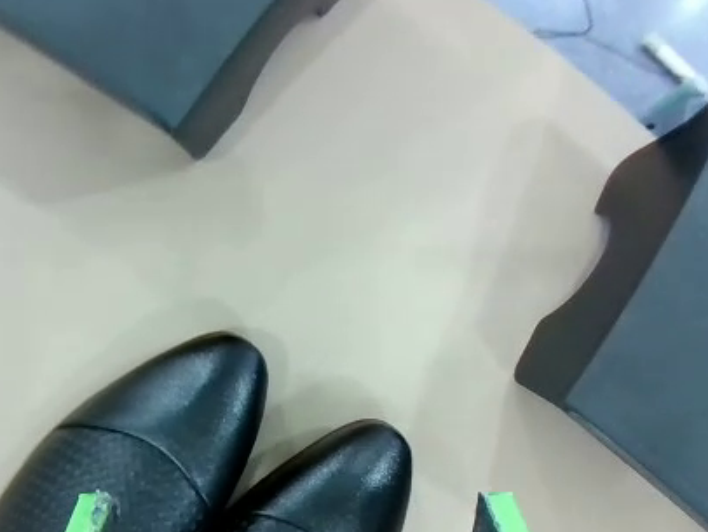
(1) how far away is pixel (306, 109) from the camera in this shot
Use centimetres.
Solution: 34.1 cm
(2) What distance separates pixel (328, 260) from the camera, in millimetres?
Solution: 323 mm
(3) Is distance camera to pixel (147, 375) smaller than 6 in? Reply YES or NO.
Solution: NO
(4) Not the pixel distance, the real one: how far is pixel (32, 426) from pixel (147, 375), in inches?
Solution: 2.9 in
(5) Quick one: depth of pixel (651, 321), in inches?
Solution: 10.8 in
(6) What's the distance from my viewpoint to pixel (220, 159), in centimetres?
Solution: 32.3 cm
